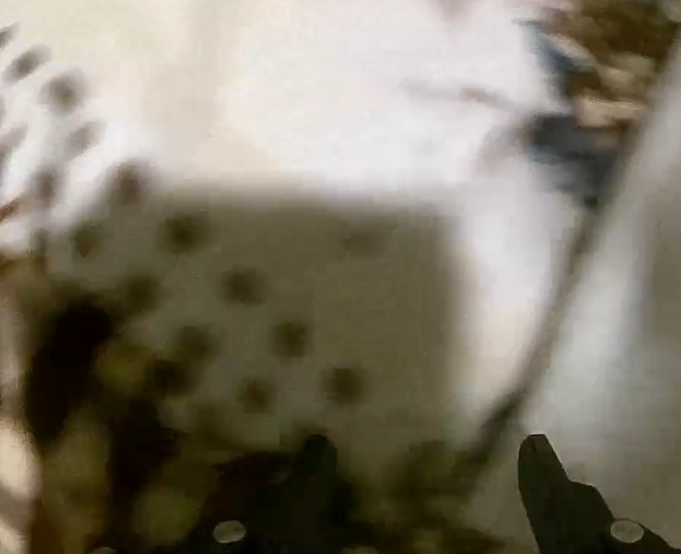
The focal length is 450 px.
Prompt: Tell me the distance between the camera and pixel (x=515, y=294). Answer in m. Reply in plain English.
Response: Pixel (x=515, y=294) appears at a camera distance of 0.134 m.

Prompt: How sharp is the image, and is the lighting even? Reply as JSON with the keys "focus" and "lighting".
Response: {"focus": "mostly blurry", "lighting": "uneven, with a very bright upper area and a dark lower left"}

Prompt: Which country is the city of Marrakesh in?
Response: Morocco

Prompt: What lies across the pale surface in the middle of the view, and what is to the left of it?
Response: A soft-edged grey shadow lies across the pale surface, with dark spots running over its left part and beyond it to the left.

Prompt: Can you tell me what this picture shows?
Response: It is a blurry close view of a pale surface with a greyish shadow, rows of dark spots, a patterned patch at the upper right, and dark gripper fingers along the bottom edge.

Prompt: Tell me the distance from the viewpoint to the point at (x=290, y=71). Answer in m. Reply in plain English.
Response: Relative to the camera, the point at (x=290, y=71) sits at a depth of 0.120 m.

